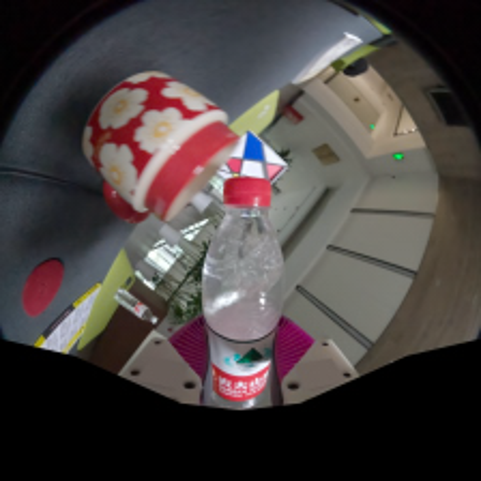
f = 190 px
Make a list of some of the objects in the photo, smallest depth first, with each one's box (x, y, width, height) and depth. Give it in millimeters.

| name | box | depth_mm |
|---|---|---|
| red floral mug | [82, 71, 156, 152] | 72 |
| pyramid puzzle cube | [217, 131, 71, 52] | 666 |

